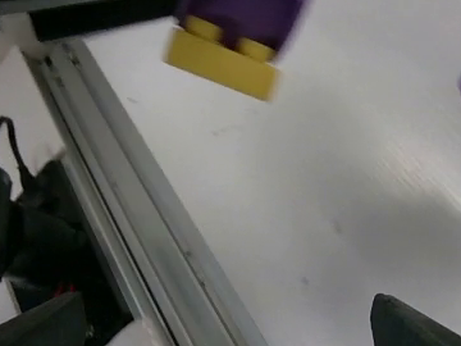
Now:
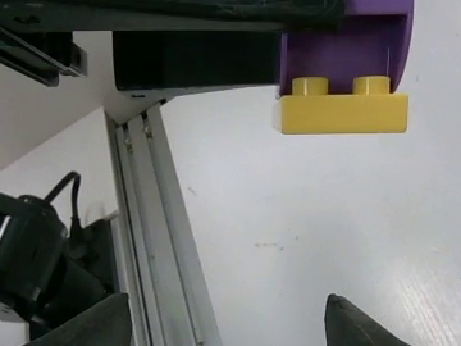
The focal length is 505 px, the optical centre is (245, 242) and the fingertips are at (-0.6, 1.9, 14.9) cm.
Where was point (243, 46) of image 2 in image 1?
out of view
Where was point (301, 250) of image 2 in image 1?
[261, 123]
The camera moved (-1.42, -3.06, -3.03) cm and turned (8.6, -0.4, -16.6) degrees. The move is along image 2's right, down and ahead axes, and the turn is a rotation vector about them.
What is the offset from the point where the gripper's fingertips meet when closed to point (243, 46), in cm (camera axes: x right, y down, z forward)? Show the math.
Same point in image 1: out of view, so can't triangulate
Depth ≈ 18.0 cm
Right of the camera = (x - centre x) * depth / focal length = (243 - 245) * 18.0 / 505 = -0.1 cm
Down from the camera = (y - centre y) * depth / focal length = (46 - 242) * 18.0 / 505 = -7.0 cm
Offset = (right, down, depth) - fingertips = (-0.1, -7.0, 18.0) - (-0.6, 1.9, 14.9) = (0.5, -8.9, 3.1) cm
Is that point where the fingertips would close? no
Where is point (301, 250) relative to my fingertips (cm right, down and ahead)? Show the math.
Same point in image 1: (261, 123)
Lens distortion: small
Corrected for the turn = (261, 123) rotated by (-8.6, 0.4, 16.6) degrees = (286, 210)
Parallax in y = 210 - 250 = -40 px
Pixels from centre = 210 - 242 = -32 px
Depth = (focal length * move down - pixels from centre * move ahead) / parallax = (505 * (-3.06) - (-32) * (-3.03)) / (-40) = (-1545.3 - 96.96) / (-40) = -1642.26 / (-40) = 41.1 cm
Right of the camera = (x - centre x) * depth / focal length = (301 - 245) * 41.1 / 505 = 4.6 cm
Down from the camera = (y - centre y) * depth / focal length = (250 - 242) * 41.1 / 505 = 0.7 cm
Offset = (right, down, depth) - fingertips = (4.6, 0.7, 41.1) - (-0.6, 1.9, 14.9) = (5.2, -1.2, 26.2) cm
Is that point where the fingertips would close? no
